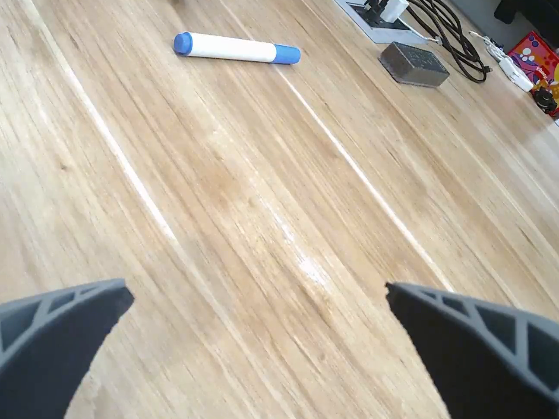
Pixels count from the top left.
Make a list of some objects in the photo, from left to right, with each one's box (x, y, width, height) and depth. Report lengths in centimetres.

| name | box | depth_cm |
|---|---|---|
| blue and white marker | [173, 32, 128, 32] | 31.8 |
| small gray box | [379, 42, 70, 46] | 53.2 |

